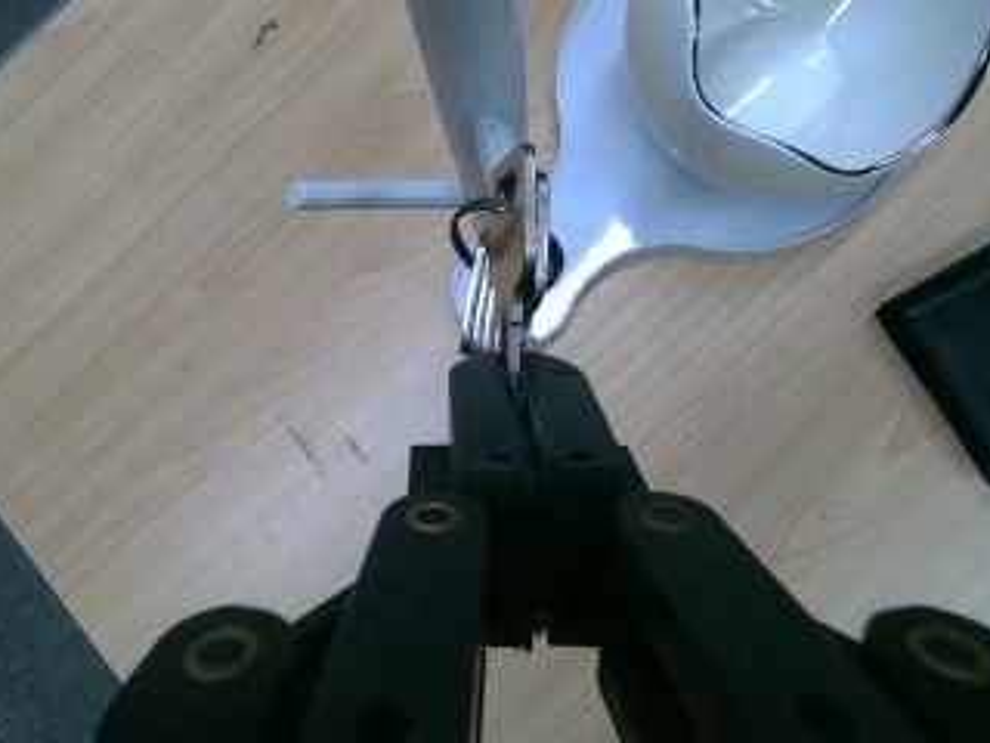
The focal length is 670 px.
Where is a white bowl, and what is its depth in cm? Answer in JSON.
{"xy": [796, 91], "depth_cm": 31.2}
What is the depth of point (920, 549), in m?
0.298
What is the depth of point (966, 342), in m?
0.289
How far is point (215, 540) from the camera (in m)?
0.339
